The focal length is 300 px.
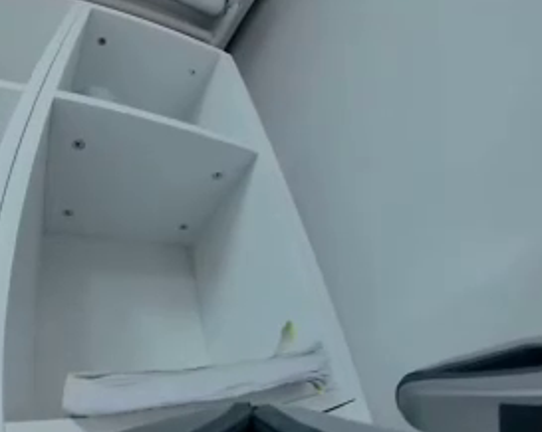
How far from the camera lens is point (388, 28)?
74.7 centimetres

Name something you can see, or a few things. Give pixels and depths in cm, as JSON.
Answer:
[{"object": "book", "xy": [195, 387], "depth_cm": 14.5}]

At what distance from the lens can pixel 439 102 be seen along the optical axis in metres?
0.600

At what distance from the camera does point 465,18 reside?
1.874 ft

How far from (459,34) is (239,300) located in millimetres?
734

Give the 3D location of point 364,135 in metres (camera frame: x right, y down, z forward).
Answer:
(0.236, -0.208, 0.749)

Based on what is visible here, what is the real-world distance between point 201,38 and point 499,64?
3.468 ft

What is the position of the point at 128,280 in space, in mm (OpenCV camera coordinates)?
(-228, 99, 436)

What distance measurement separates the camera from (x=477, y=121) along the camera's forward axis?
0.529 m

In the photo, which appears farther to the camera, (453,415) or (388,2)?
(388,2)

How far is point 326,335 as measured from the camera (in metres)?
0.273

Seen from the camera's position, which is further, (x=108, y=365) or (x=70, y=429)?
(x=108, y=365)

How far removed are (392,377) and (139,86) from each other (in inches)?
31.54

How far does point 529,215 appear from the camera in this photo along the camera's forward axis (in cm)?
42.5

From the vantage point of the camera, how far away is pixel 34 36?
0.426 m

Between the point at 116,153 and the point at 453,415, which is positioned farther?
the point at 116,153

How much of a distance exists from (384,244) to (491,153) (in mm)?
285

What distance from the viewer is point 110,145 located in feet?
1.078
